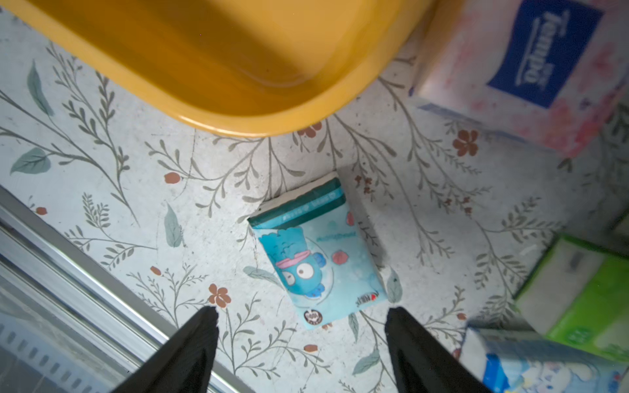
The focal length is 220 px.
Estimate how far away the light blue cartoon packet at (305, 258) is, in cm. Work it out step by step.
True size ≈ 4.9 cm
Endpoints: (276, 272), (360, 235)
Size in pixels = sqrt((360 - 276)^2 + (272 - 235)^2) = 92 px
Depth = focal length * true size / size in pixels = 220 * 4.9 / 92 = 11.7 cm
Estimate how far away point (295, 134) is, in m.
0.128
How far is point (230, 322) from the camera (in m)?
0.169
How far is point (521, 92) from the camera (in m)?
0.088
